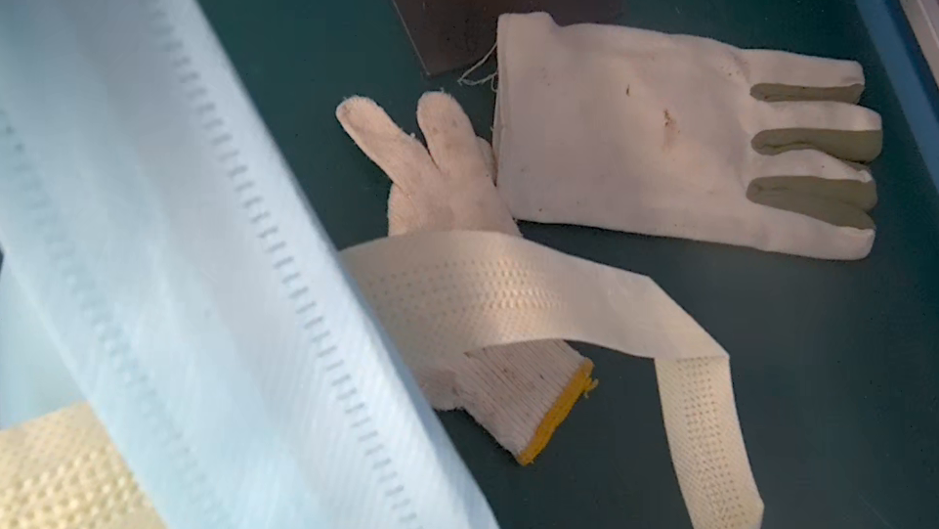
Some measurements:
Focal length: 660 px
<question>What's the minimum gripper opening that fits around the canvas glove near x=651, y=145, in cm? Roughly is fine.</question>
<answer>13 cm</answer>
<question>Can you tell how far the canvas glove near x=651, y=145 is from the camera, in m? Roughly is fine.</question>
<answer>0.40 m</answer>
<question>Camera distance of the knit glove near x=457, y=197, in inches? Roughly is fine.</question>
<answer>14 in</answer>
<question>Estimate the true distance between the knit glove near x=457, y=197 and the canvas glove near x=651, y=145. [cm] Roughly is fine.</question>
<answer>13 cm</answer>
